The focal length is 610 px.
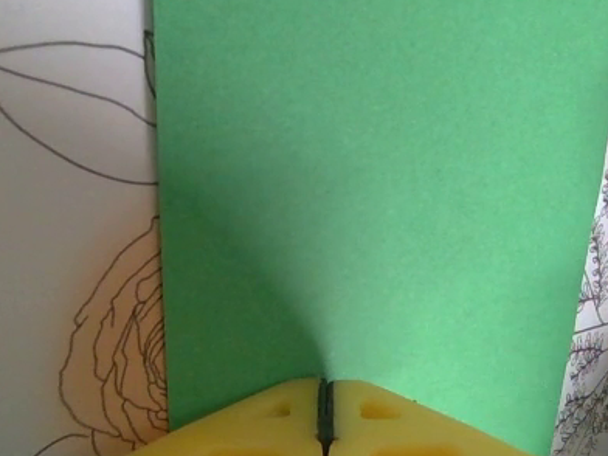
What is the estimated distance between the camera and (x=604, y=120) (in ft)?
0.424

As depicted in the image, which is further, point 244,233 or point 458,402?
point 458,402

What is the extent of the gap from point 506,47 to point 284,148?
0.049m

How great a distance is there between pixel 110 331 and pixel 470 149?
66 mm

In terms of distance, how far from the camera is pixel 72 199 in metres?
0.065

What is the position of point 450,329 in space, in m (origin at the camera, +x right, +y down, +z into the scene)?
(0.027, 0.018, 0.112)

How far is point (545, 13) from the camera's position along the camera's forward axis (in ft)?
0.354

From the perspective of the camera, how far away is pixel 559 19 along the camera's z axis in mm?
111

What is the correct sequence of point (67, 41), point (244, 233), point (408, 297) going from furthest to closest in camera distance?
point (408, 297), point (244, 233), point (67, 41)

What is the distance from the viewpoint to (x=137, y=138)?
6.7cm

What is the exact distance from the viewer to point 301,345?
0.091 meters

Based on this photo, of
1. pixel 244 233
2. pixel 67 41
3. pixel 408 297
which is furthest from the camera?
pixel 408 297

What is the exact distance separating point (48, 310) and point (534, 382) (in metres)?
0.109

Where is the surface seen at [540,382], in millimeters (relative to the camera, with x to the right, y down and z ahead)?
(54, 35, 138)

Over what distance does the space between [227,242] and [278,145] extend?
15 millimetres

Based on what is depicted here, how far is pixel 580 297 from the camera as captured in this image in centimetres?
14.4

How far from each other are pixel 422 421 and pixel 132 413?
3.6 centimetres

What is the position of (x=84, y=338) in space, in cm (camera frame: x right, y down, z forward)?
(-2.5, 1.3, 7.0)

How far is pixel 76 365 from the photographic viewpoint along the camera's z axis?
0.070 metres

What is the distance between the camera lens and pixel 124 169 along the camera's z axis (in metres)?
0.067

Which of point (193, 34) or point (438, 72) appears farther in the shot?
point (438, 72)

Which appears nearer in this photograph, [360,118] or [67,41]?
[67,41]
